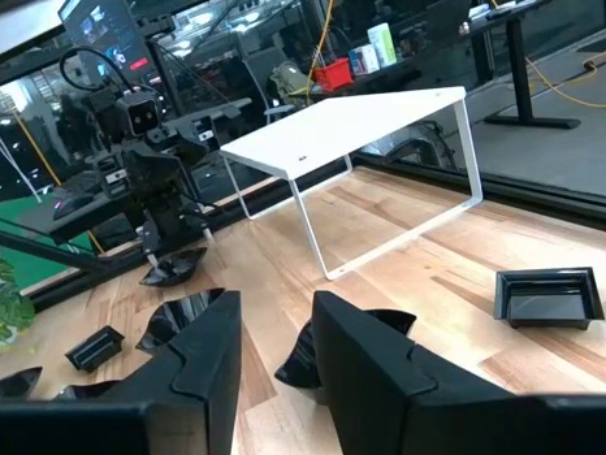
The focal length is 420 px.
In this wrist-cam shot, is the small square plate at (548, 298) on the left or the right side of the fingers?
right
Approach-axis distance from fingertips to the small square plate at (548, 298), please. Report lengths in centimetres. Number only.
17.7
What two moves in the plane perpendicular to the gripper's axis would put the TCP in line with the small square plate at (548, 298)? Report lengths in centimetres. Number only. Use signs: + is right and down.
21.6, 9.8
